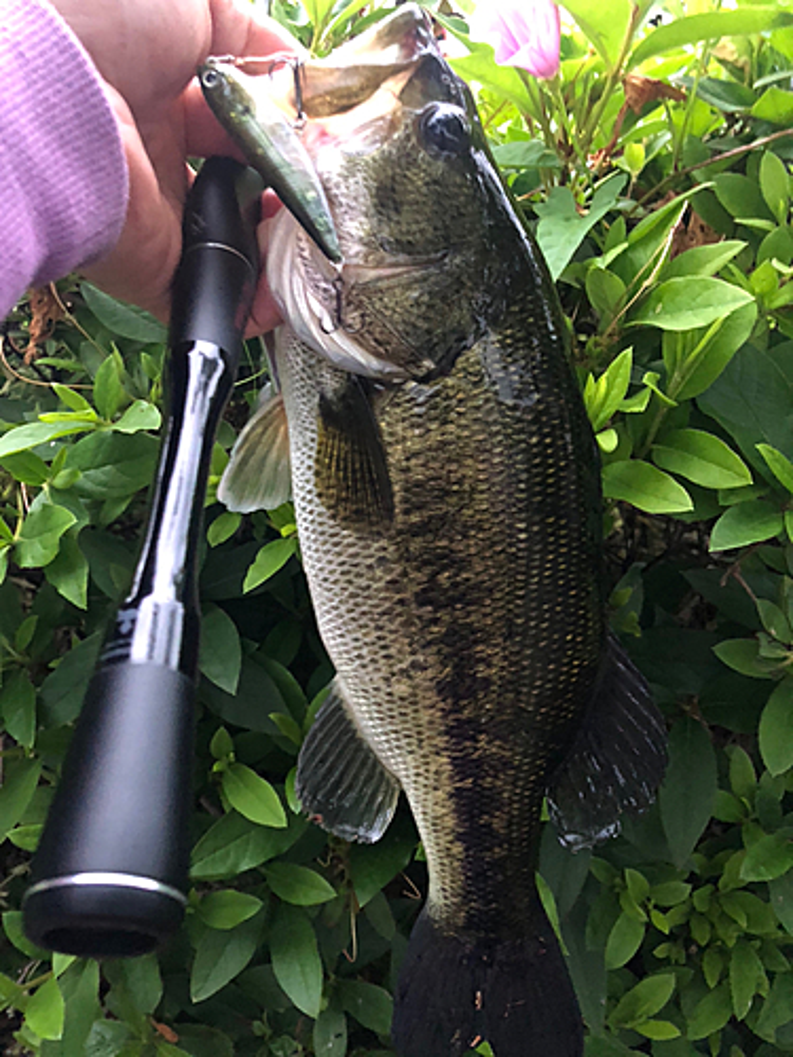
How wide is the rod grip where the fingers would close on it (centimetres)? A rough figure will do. 3 centimetres
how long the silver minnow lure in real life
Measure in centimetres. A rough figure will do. 7 centimetres
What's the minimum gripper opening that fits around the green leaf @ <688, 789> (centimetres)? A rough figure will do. 2 centimetres
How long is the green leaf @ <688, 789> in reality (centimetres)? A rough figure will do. 6 centimetres
